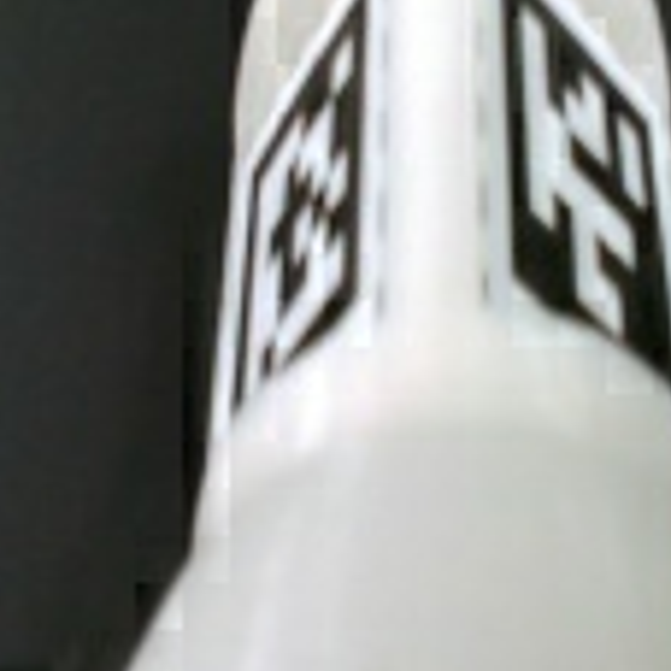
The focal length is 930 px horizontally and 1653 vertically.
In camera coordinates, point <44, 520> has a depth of 4.3 inches.
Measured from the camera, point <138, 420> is 4.5 inches away.
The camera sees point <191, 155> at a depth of 4.9 inches.
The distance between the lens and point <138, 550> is 4.3 inches.
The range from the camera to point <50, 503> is 4.4 inches.
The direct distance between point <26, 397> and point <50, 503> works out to 0.3 inches.
